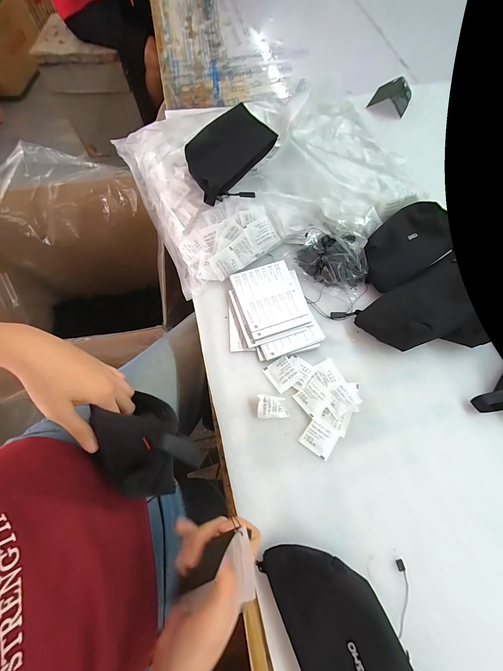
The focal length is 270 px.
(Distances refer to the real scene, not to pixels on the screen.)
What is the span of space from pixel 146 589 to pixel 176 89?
39.77 inches

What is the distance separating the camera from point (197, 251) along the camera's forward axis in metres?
0.43

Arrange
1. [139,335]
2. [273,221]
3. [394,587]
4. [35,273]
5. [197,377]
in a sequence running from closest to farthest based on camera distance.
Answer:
1. [394,587]
2. [273,221]
3. [197,377]
4. [139,335]
5. [35,273]

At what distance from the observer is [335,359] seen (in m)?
0.40

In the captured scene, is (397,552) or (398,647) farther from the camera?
(397,552)

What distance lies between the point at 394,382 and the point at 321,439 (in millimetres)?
135

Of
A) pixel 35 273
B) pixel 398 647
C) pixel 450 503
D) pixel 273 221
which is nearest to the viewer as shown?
pixel 398 647

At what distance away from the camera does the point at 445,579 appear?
30.7cm

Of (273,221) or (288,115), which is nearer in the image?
(273,221)

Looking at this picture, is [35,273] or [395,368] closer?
[395,368]

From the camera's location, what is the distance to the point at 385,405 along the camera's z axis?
374mm

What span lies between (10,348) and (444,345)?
1.697 feet

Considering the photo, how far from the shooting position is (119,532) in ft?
0.88

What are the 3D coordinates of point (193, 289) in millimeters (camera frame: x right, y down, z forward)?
(-92, -74, 436)

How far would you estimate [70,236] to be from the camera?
0.81 metres

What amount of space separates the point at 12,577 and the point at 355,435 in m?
0.35

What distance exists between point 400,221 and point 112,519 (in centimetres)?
56.5

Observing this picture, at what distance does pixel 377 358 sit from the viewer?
39.6 centimetres

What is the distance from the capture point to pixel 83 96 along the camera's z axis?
1.49 meters

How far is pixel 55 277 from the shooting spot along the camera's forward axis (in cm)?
103.7

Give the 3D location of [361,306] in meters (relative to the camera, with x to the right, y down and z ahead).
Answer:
(0.173, -0.045, 0.429)

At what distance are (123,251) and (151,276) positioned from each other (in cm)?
15.7

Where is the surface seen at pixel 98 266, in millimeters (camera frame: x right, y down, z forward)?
(-577, -260, 1033)
